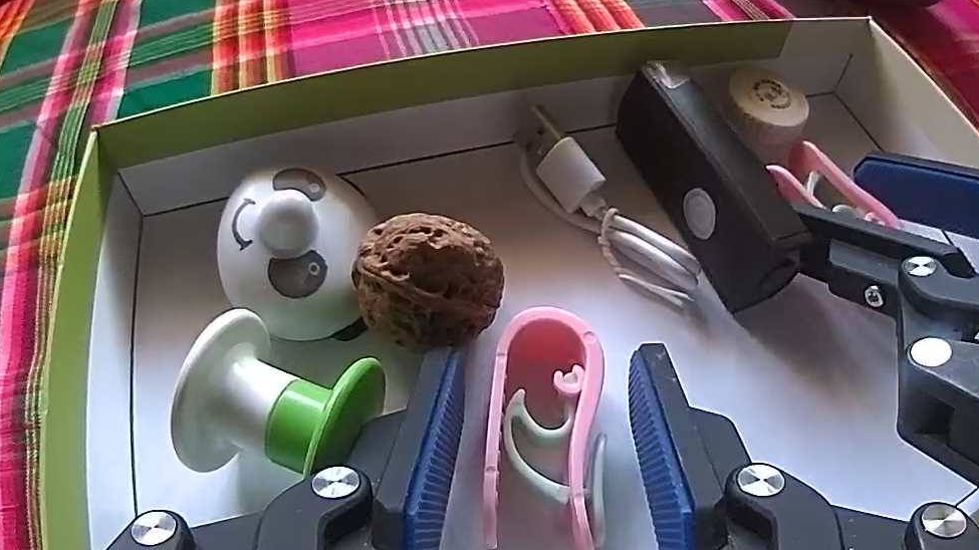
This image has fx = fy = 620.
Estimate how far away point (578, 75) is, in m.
0.163
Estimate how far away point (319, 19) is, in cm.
21.2
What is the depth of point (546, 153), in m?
0.157
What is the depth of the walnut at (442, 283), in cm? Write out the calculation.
True span ≈ 3.1 cm
Opposite edges: (352, 283), (504, 283)
Span in pixels = 504 − 352 = 152 px
Distance = focal length × true span ÷ span in pixels = 620 × 3.1 ÷ 152 = 12.6 cm
